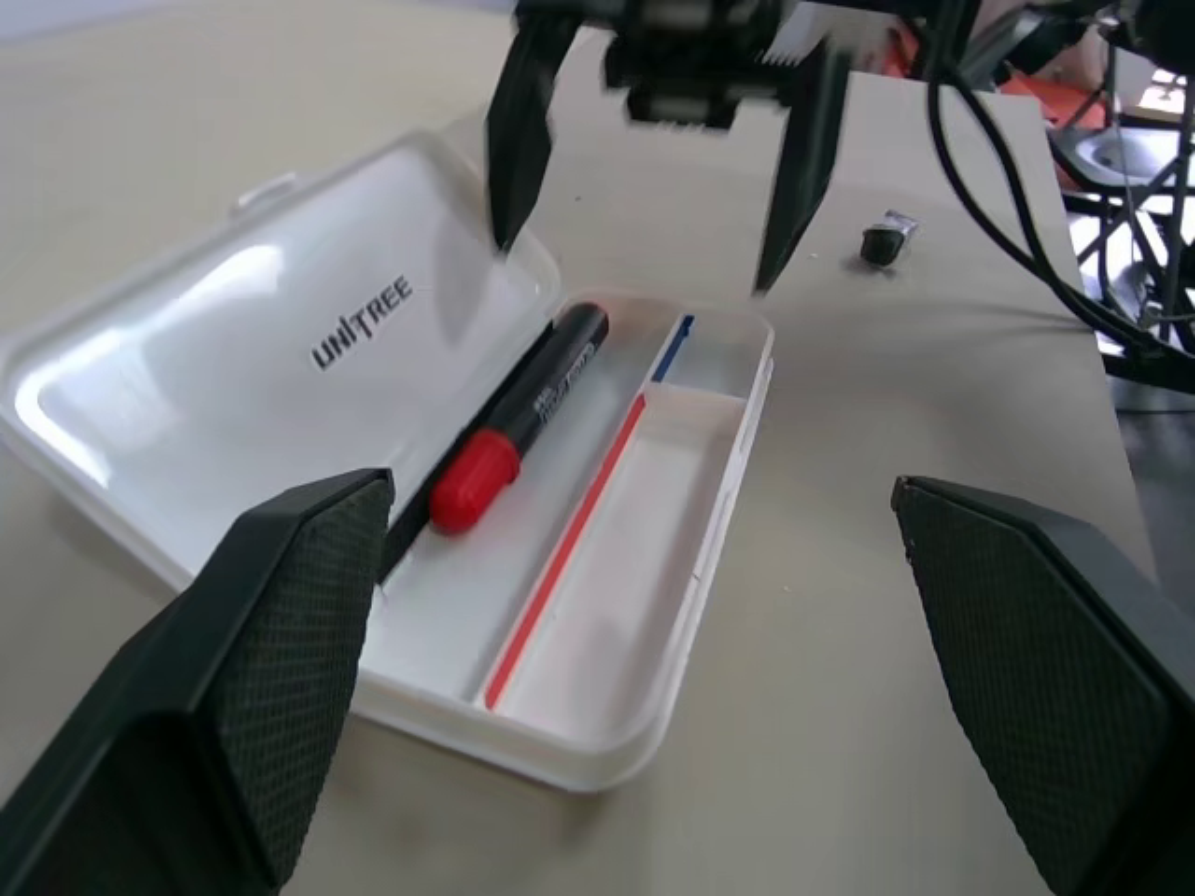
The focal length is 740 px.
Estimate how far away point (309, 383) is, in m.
0.22
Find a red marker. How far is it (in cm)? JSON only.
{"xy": [488, 465], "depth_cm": 23.6}
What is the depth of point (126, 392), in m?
0.18
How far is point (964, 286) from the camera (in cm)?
37.1
